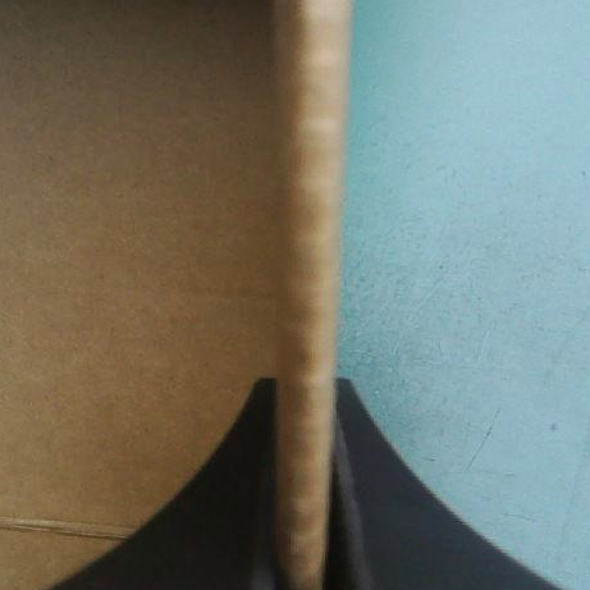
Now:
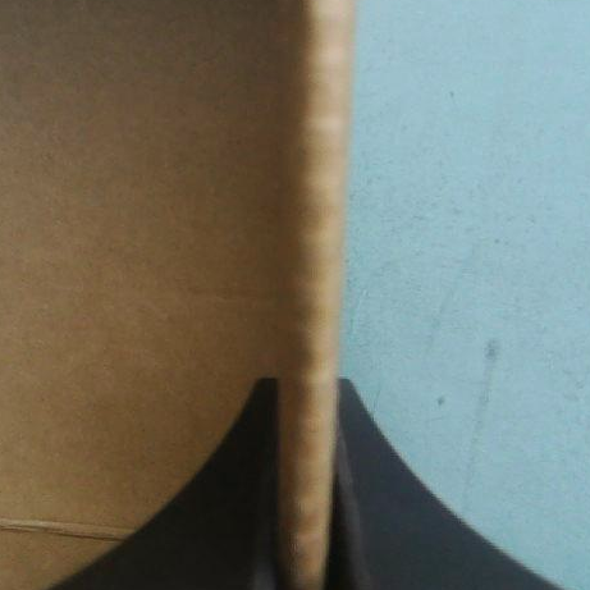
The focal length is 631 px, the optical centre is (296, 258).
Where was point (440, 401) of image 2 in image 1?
[553, 427]
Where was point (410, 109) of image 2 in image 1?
[545, 181]
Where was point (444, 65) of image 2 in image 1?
[579, 149]
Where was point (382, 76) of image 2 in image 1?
[523, 152]
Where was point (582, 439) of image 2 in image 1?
out of view
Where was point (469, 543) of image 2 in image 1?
on the gripper
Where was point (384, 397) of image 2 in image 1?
[502, 416]
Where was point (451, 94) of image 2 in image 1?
[583, 172]
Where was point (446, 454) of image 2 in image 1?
[554, 474]
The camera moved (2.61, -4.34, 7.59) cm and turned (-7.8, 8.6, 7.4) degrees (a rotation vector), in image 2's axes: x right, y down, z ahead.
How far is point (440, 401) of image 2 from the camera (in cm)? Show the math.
Match in image 1: (553, 427)
Lens distortion: small
With the camera's turn undone = (553, 427) rotated by (7.8, -8.6, -7.4) degrees = (456, 306)
Parallax in y = 306 - 401 = -95 px
Pixels from centre = 306 - 258 = 48 px
Depth = (focal length * move down - pixels from centre * move ahead) / parallax = (631 * (-4.34) - 48 * 7.59) / (-95) = (-2738.54 - 364.32) / (-95) = -3102.86 / (-95) = 32.7 cm
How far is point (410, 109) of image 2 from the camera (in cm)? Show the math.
Match in image 1: (545, 181)
Lens distortion: small
With the camera's turn undone = (545, 181) rotated by (7.8, -8.6, -7.4) degrees = (429, 72)
Parallax in y = 72 - 109 = -37 px
Pixels from centre = 72 - 258 = -186 px
Depth = (focal length * move down - pixels from centre * move ahead) / parallax = (631 * (-4.34) - (-186) * 7.59) / (-37) = (-2738.54 - (-1411.74)) / (-37) = -1326.8 / (-37) = 35.9 cm
